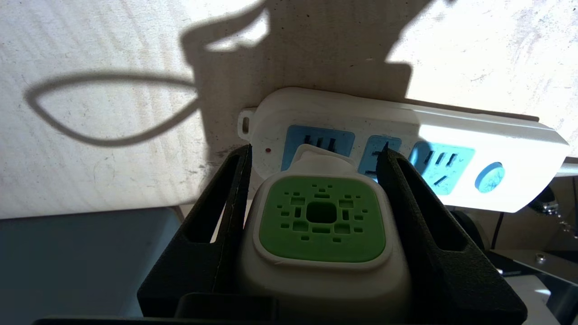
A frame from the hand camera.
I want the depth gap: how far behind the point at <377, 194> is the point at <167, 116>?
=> 8.2 centimetres
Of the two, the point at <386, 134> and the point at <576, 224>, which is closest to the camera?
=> the point at <386, 134>
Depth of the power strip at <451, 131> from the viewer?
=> 14.7 centimetres
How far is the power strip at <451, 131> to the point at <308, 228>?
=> 10.7 centimetres
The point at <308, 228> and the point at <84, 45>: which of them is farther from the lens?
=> the point at <84, 45>
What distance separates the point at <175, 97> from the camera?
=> 16.5 centimetres
